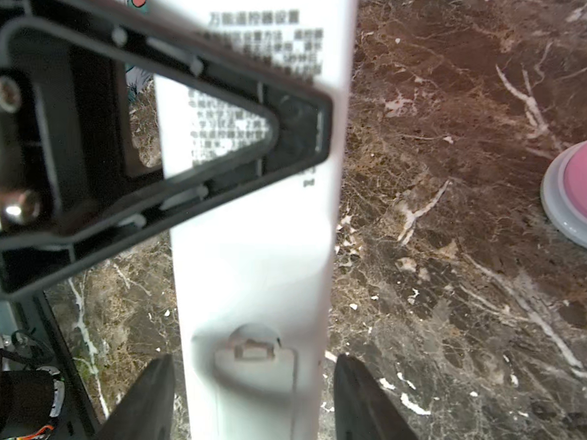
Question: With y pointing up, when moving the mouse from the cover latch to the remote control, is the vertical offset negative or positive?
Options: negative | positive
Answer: positive

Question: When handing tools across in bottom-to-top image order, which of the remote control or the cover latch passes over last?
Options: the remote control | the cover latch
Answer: the remote control

